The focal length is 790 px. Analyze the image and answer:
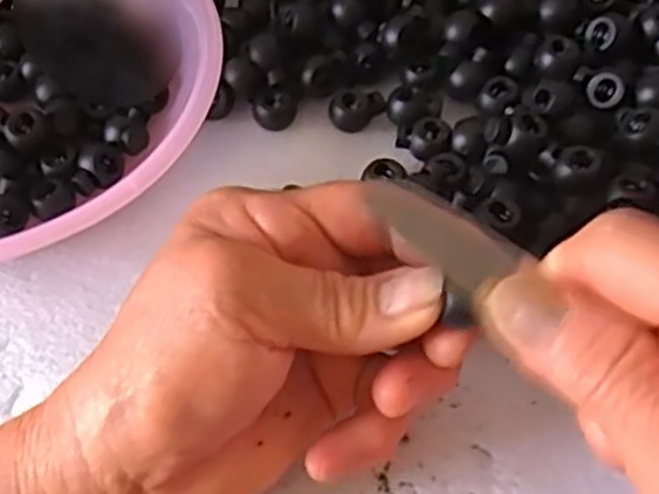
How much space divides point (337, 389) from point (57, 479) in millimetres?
86

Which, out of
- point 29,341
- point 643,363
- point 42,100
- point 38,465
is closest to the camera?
point 643,363

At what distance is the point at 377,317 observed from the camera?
21.4 centimetres

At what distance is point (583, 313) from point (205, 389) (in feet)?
0.311

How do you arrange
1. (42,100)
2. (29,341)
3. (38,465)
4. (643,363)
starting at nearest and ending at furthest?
(643,363), (38,465), (29,341), (42,100)

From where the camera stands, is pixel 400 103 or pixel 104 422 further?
pixel 400 103

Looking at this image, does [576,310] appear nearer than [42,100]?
Yes

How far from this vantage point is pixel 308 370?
24.5 centimetres

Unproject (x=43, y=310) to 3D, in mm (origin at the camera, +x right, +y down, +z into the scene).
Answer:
(-107, 24, 290)

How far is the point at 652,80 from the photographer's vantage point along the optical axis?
0.313 metres

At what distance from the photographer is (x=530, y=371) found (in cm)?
20.2

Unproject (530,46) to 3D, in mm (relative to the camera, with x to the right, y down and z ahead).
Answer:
(83, -83, 338)

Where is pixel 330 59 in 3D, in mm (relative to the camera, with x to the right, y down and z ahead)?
(0, -78, 333)

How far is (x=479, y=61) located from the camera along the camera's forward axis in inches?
13.08

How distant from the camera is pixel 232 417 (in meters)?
0.210

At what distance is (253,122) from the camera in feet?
1.101

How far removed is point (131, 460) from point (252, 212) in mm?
75

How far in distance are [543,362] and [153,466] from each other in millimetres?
104

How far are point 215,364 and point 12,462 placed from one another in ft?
0.222

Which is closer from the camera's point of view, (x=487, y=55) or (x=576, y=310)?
(x=576, y=310)

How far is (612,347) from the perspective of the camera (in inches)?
7.49

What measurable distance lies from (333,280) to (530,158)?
0.119 m

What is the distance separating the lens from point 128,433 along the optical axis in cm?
20.4
